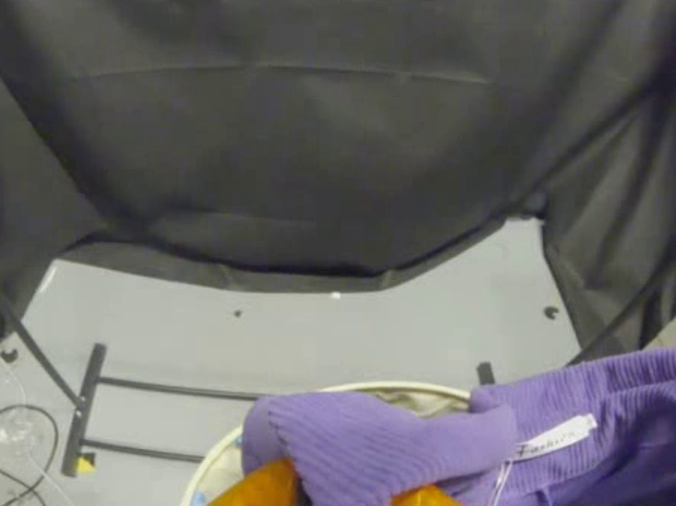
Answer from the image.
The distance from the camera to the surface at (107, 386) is 73 centimetres.
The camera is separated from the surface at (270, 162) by 90 centimetres.
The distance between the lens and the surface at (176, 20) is 71 centimetres.
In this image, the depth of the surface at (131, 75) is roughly 76 centimetres.
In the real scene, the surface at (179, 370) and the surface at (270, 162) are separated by 48 centimetres, point to point.
